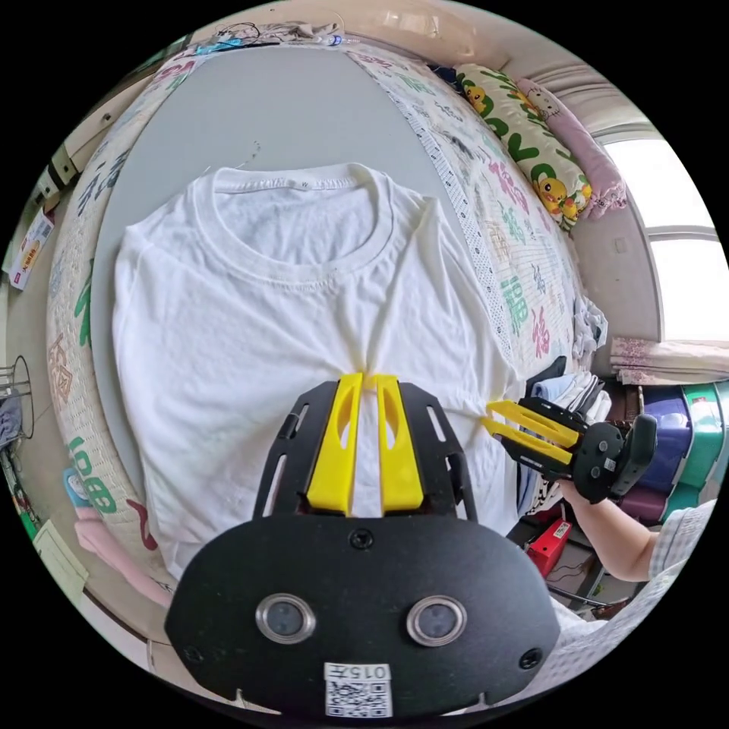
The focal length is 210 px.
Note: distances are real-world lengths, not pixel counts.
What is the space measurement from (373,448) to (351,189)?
1.158 feet

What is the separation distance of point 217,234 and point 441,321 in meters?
0.312

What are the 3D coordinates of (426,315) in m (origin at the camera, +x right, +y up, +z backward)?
(0.082, 0.080, -0.285)

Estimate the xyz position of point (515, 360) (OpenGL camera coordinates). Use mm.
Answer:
(361, 30, -447)

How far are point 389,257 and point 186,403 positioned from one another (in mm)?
298

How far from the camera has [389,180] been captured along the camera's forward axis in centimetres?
24.6

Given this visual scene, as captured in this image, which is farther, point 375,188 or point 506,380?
point 506,380

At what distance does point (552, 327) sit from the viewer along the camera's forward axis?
57.8 cm

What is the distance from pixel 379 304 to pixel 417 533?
245mm

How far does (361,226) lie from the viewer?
24.8 centimetres

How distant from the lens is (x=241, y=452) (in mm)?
191

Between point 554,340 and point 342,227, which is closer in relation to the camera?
point 342,227

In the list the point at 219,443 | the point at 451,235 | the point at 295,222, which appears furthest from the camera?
the point at 451,235

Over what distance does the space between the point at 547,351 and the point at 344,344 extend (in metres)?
0.693

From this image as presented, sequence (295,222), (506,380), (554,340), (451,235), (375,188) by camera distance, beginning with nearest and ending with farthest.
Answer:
(295,222)
(375,188)
(451,235)
(506,380)
(554,340)

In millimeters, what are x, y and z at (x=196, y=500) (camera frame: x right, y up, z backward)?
(-185, -138, -161)

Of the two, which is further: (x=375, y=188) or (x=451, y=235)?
(x=451, y=235)

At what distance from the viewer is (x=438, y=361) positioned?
0.966 ft

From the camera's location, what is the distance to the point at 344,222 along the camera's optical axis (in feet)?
0.779

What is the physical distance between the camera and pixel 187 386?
0.170m

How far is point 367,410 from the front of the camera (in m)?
0.249

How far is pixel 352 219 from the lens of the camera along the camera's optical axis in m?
0.242

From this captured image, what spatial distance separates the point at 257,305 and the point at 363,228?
172mm
